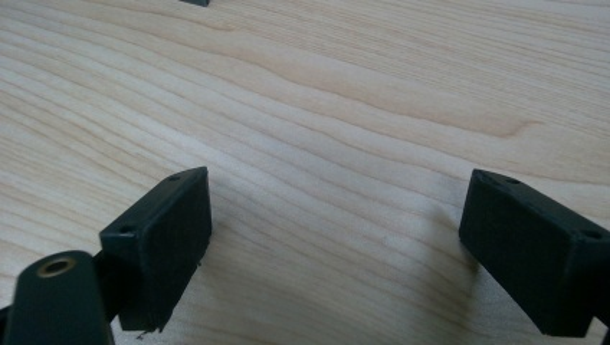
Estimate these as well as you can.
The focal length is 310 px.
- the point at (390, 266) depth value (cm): 9.7
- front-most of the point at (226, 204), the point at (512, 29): point at (226, 204)
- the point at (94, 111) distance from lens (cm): 12.5
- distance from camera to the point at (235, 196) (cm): 10.8
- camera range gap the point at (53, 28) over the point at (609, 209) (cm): 4.3
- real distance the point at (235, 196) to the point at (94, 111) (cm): 7.1
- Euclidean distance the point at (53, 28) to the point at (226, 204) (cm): 12.9
